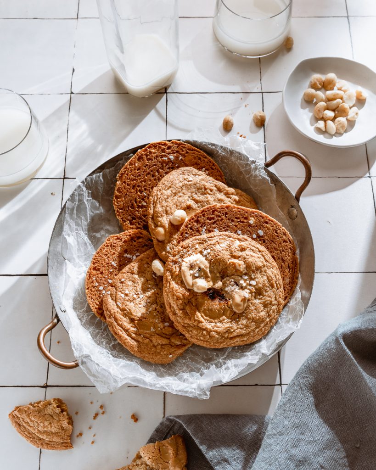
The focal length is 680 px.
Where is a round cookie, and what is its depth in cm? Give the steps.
Location: (253, 230)
Edge pixels: (198, 210), (298, 260)
Span in pixels = √((298 - 198)² + (260 - 210)²) = 112 px
True span ≈ 10.5 cm
Distance = focal length × true span / span in pixels = 680 × 10.5 / 112 = 63.8 cm
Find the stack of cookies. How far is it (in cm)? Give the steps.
Location: (189, 259)
Edge pixels: (149, 144), (219, 347)
Span in pixels = √((219 - 149)² + (347 - 144)²) = 215 px
True span ≈ 20.1 cm
Distance = focal length × true span / span in pixels = 680 × 20.1 / 215 = 63.6 cm
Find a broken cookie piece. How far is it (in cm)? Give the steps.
Location: (44, 424)
Edge pixels: (11, 412), (71, 433)
Span in pixels = √((71 - 11)² + (433 - 412)²) = 64 px
True span ≈ 6.3 cm
Distance = focal length × true span / span in pixels = 680 × 6.3 / 64 = 66.9 cm
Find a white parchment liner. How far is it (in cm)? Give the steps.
Location: (97, 334)
Edge pixels: (133, 383), (204, 131)
Span in pixels = √((204 - 133)² + (383 - 131)²) = 262 px
True span ≈ 25.0 cm
Distance = focal length × true span / span in pixels = 680 × 25.0 / 262 = 64.9 cm
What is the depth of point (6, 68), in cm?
77.2
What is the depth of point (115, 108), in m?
0.754
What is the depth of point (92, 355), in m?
0.625
